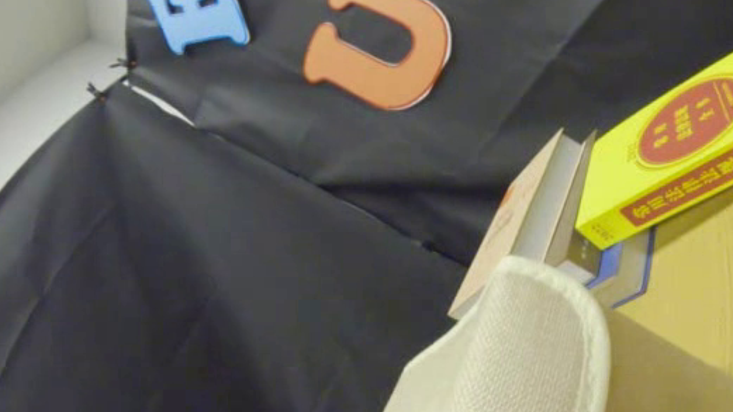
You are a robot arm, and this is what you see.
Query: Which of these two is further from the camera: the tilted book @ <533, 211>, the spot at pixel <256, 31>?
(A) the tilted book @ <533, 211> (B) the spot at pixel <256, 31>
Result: (B)
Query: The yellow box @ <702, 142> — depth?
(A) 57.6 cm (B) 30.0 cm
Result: (B)
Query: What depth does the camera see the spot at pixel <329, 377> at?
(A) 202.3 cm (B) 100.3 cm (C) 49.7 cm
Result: (B)
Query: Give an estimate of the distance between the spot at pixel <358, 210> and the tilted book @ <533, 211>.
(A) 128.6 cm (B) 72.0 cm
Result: (B)
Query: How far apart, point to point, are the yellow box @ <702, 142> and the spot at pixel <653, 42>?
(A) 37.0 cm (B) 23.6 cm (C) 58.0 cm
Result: (A)
